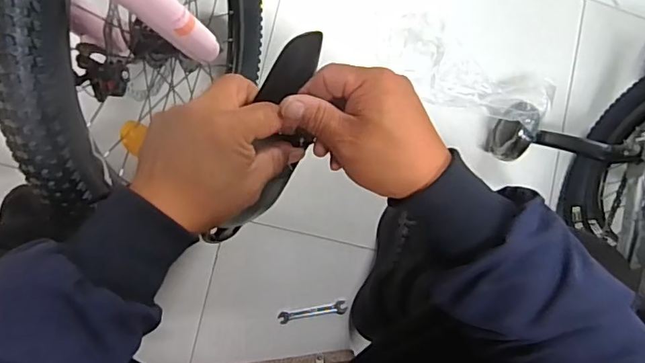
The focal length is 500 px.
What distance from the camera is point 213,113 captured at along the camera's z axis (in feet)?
1.114

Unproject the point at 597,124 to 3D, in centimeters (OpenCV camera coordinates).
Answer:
(50.9, -10.5, 92.8)

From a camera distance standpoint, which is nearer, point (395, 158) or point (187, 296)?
point (395, 158)

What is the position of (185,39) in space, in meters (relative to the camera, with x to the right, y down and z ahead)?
(-0.140, -0.146, 0.514)

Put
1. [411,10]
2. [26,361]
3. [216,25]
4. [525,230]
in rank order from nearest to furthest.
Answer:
[26,361] → [525,230] → [216,25] → [411,10]

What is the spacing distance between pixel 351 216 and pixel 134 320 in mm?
591

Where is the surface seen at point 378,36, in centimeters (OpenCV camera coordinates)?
(10.4, -26.8, 92.7)

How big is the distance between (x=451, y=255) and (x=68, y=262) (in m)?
0.258

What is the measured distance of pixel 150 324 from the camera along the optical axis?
342 millimetres

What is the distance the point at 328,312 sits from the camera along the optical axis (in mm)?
880

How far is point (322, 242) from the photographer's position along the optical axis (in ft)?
2.897

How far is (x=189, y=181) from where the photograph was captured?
34.2cm

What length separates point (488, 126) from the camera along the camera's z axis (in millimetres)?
940

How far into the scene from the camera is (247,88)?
1.266 ft

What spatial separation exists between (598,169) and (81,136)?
0.840m

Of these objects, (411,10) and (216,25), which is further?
(411,10)

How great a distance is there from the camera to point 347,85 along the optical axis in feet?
1.194

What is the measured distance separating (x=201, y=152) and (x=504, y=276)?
0.221m

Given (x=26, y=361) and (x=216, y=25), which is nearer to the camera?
(x=26, y=361)

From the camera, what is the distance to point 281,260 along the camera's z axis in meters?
0.866

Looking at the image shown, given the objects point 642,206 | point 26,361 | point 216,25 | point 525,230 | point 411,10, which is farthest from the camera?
point 411,10

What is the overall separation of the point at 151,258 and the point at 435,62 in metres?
0.726

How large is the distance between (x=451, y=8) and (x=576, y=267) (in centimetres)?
69.1
